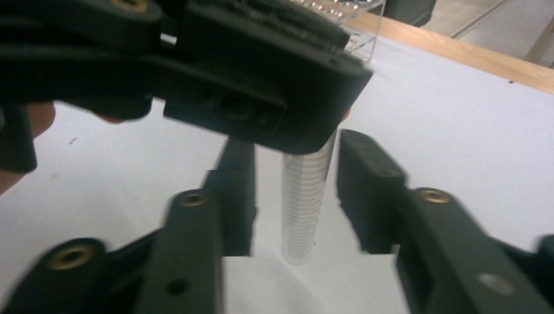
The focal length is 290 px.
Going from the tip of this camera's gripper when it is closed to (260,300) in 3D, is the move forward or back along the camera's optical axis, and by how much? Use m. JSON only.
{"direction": "forward", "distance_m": 0.053}

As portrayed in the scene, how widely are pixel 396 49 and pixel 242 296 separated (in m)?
0.329

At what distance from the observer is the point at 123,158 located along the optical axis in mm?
243

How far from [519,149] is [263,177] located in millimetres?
215

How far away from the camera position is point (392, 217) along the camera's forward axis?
0.075 m

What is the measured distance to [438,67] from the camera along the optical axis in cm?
32.1

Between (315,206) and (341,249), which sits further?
(341,249)

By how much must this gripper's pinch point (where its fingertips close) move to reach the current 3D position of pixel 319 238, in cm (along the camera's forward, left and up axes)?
(7.7, -2.0, -4.8)

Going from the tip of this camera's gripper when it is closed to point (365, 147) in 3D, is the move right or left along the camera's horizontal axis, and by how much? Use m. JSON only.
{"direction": "right", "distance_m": 0.018}

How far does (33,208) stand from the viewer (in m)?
0.212

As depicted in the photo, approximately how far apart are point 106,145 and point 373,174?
0.254 m

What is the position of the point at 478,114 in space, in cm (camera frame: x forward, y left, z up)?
(26.6, -19.1, 4.0)

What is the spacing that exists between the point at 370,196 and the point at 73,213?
22.2 cm

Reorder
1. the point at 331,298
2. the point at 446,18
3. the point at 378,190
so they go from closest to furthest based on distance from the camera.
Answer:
the point at 378,190, the point at 331,298, the point at 446,18

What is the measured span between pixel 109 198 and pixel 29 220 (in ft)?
0.180

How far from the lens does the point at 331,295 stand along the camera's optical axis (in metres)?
0.166

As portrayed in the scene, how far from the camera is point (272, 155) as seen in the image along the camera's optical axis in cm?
24.2

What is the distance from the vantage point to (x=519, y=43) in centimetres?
169.4

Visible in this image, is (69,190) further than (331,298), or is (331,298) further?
(69,190)

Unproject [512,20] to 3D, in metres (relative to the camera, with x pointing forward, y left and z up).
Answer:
(1.913, -1.599, 0.924)

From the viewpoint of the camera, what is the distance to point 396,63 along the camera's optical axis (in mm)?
329

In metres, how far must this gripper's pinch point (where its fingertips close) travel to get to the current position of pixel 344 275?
0.095

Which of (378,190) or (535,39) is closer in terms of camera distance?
(378,190)

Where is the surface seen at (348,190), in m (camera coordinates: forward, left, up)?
(0.089, -0.022, -0.010)

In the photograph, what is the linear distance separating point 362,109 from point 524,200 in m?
0.143

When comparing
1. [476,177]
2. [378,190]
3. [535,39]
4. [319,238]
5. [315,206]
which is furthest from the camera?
[535,39]

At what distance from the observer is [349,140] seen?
90 millimetres
